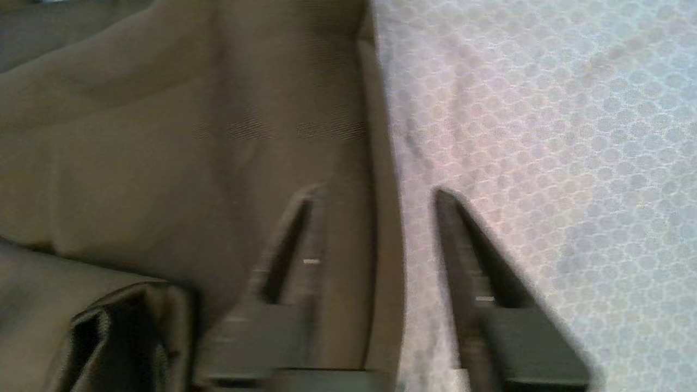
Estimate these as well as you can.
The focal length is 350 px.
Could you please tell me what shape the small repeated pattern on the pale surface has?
Roughly hexagonal, like honeycomb cells
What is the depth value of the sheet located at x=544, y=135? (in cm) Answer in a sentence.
It's roughly 16.6 cm from the lens.
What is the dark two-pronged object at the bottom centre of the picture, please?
The gripper's fingers
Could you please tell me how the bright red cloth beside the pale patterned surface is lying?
The cloth beside the pale surface is dark brownish, not bright red, and it lies loosely with some folds.
